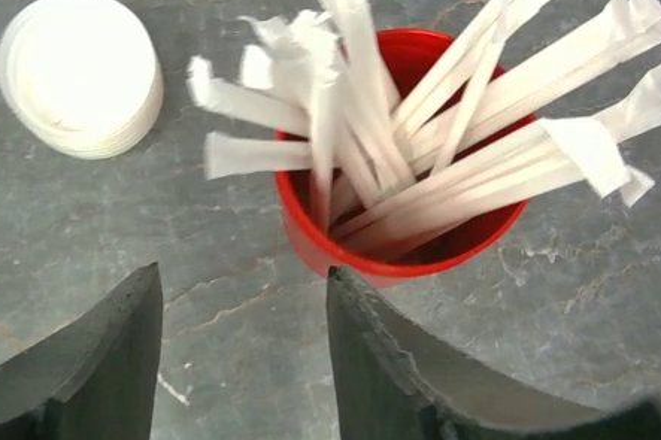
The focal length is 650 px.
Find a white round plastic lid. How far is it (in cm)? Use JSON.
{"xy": [79, 69], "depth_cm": 38.0}
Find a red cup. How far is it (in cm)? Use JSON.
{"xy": [414, 46], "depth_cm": 27.8}
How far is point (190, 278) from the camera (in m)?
0.411
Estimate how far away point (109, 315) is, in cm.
11.0
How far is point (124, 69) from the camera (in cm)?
38.2
